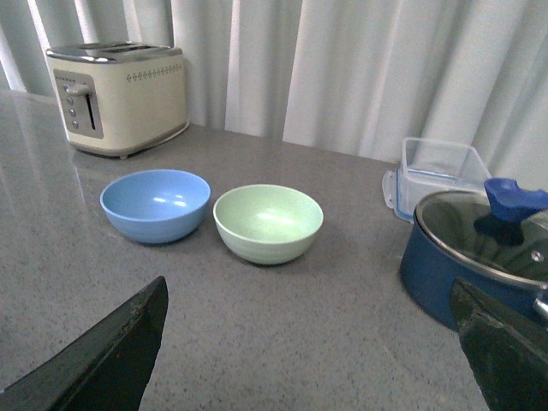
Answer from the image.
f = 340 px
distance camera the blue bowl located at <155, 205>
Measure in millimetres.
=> roughly 481 mm
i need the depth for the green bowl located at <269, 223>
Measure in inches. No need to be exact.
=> roughly 19 in
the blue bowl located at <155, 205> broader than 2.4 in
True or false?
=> true
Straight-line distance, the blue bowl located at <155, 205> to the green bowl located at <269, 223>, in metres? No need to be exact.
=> roughly 0.16 m
